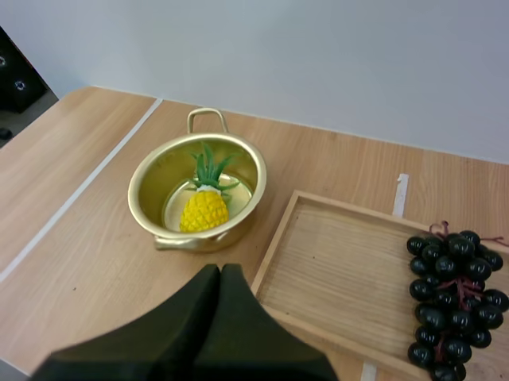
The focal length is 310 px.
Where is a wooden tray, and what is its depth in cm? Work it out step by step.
Position in the image: (335, 277)
Edge pixels: (265, 254), (415, 301)
Size in pixels = √((415 - 265)² + (301 - 254)²) = 157 px
Physical size ≈ 15.4 cm
Distance = focal length × physical size / size in pixels = 310 × 15.4 / 157 = 30.4 cm
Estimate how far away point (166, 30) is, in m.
0.482
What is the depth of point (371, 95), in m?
0.438
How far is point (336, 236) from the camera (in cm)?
34.3
